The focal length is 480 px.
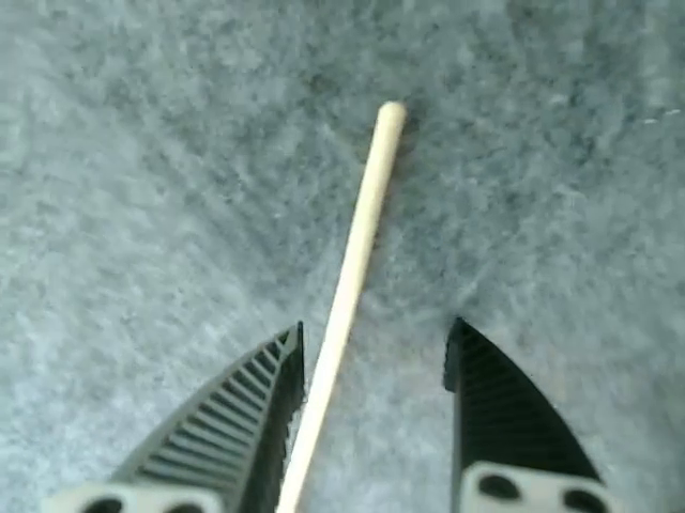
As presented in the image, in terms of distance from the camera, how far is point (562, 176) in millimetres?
120

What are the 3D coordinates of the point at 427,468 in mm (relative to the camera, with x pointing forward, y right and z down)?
(153, 28, 67)

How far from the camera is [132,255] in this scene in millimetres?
137

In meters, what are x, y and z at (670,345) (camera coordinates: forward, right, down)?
(0.133, 0.091, 0.024)

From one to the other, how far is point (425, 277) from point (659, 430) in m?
0.084

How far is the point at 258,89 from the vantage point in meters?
0.119

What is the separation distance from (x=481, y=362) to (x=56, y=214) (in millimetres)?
119

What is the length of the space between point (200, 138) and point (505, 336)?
9.8cm

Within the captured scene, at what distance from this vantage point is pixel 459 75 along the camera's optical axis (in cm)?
11.4

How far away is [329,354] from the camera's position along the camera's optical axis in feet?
0.451

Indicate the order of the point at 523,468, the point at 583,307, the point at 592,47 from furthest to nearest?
1. the point at 583,307
2. the point at 592,47
3. the point at 523,468

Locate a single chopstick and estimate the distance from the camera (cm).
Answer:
(358, 268), 12.9 cm

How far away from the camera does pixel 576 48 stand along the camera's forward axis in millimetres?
110

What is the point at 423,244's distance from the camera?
0.129 meters

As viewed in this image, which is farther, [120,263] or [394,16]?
[120,263]

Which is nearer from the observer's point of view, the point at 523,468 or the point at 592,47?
the point at 523,468

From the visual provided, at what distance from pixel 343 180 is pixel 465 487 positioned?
0.255 ft

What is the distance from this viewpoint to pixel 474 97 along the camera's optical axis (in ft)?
0.378
